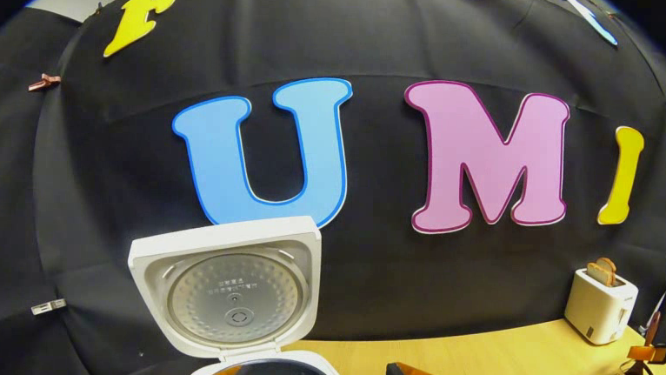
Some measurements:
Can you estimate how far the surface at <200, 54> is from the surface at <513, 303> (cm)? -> 91.9 cm.
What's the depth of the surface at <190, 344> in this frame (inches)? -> 12.2 in.
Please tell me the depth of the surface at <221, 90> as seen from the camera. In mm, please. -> 462 mm.
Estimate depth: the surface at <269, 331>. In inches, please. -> 14.9 in.
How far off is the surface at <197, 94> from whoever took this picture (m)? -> 0.466 m.
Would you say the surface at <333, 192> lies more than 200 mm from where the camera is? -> Yes.
